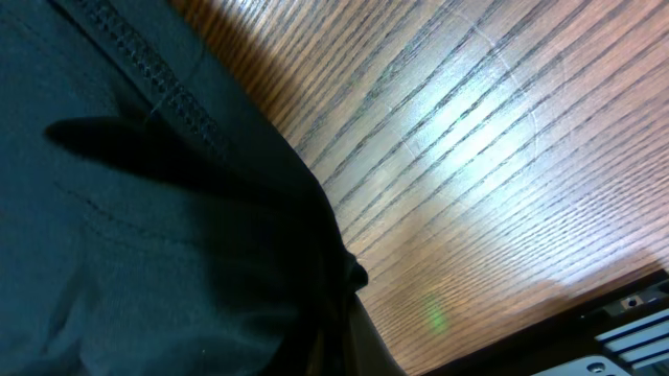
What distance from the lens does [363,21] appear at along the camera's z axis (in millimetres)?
112

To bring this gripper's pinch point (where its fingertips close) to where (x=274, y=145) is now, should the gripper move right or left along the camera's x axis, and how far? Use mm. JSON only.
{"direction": "left", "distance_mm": 23}

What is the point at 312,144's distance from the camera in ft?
0.46

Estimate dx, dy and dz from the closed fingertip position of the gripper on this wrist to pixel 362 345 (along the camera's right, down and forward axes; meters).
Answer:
(0.006, -0.005, -0.032)

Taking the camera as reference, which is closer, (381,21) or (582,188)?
(381,21)

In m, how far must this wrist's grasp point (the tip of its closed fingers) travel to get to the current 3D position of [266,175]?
0.07

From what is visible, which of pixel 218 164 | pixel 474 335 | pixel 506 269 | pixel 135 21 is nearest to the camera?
pixel 135 21

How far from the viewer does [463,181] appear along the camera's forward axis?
0.15 m

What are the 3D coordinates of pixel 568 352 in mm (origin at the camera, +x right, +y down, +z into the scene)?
(147, 103, 208)

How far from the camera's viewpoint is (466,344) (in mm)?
229

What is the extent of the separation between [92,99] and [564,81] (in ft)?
0.58

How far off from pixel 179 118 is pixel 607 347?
26.6cm

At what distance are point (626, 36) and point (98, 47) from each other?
0.18m

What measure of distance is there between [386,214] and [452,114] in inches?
2.23

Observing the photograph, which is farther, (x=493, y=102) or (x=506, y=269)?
(x=506, y=269)

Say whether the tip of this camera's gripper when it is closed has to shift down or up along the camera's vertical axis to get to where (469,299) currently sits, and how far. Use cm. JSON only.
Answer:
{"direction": "down", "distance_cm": 3.5}

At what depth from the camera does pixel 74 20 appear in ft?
0.36

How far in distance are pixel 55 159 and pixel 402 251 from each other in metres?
0.17

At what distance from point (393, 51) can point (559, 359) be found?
217mm

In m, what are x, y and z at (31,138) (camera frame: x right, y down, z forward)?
(-0.122, -0.020, 0.137)

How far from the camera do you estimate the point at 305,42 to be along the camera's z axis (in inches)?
4.58

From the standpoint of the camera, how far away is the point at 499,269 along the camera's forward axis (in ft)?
0.63

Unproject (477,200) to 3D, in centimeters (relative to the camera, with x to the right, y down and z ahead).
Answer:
(6.9, 0.6, 16.0)

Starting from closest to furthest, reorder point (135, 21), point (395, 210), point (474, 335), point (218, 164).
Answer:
point (135, 21) < point (218, 164) < point (395, 210) < point (474, 335)

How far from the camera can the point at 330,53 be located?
11.9cm

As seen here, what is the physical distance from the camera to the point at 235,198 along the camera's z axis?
14.5cm
